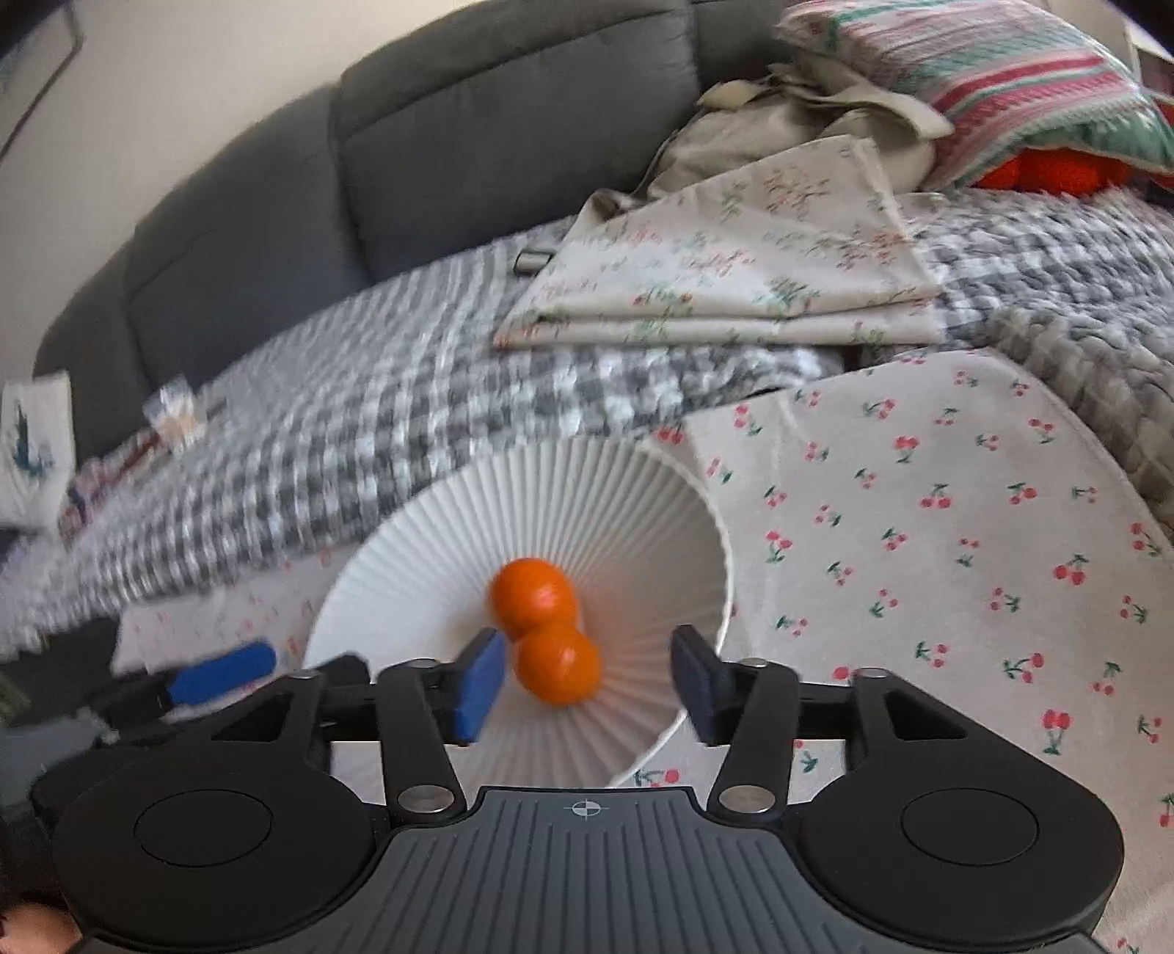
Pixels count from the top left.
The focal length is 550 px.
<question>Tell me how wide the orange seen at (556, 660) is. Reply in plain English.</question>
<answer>My estimate is 38mm.</answer>
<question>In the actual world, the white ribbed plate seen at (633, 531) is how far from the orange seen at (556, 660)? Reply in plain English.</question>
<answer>76mm</answer>
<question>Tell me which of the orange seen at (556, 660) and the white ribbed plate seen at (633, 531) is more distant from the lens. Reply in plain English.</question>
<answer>That's the white ribbed plate.</answer>
